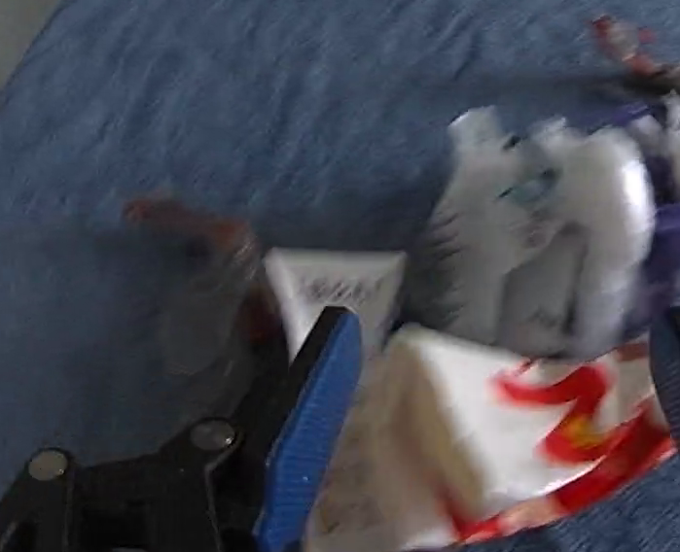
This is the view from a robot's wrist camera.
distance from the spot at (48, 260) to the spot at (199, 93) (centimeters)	13.2
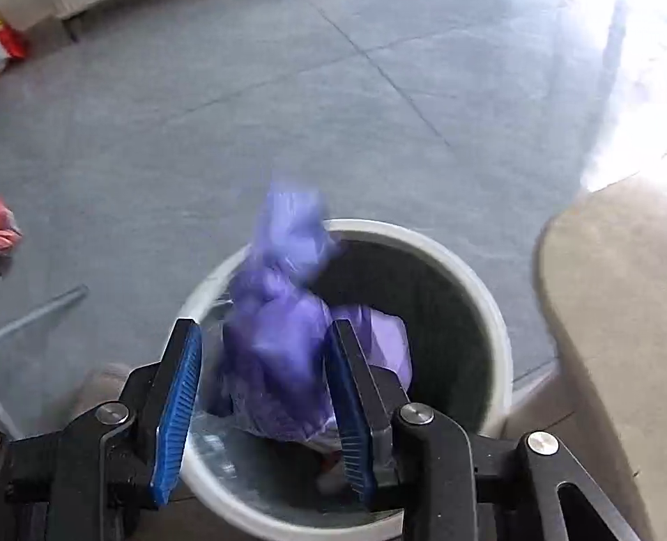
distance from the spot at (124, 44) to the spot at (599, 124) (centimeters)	141.6
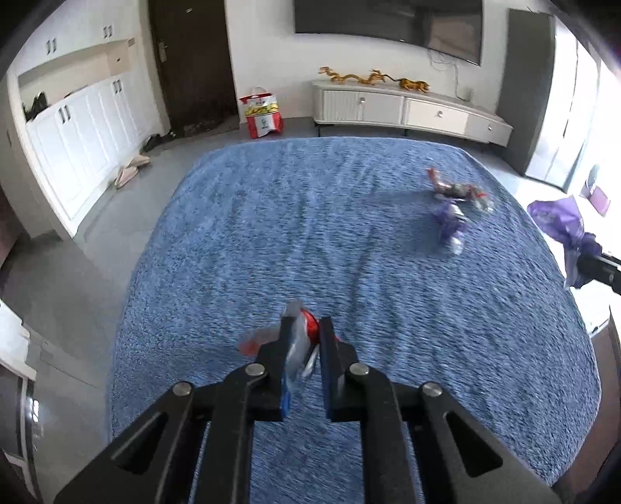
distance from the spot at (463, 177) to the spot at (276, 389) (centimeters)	44.9
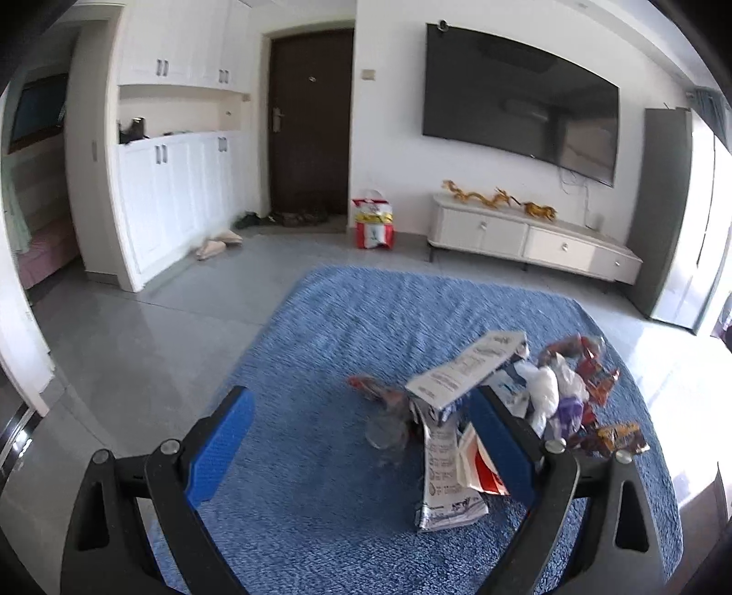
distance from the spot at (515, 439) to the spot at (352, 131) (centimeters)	208.5
